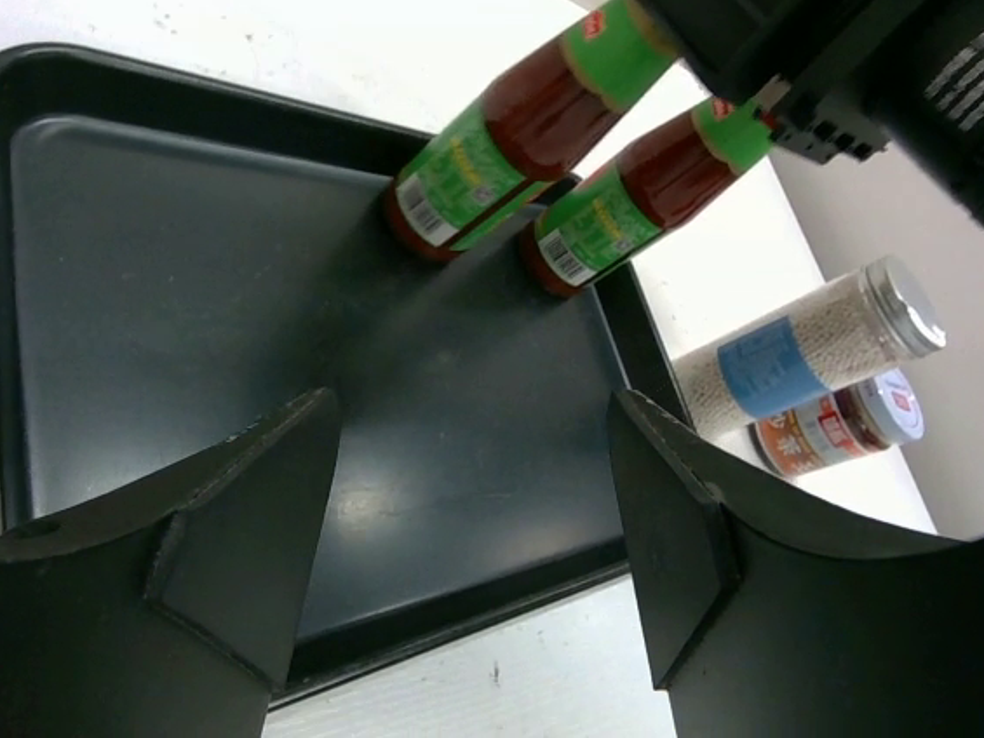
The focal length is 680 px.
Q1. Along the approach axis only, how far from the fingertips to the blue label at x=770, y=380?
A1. About 0.147 m, forward only.

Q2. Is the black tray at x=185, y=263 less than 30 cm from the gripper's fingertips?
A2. Yes.

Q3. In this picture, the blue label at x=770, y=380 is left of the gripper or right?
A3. The blue label at x=770, y=380? right.

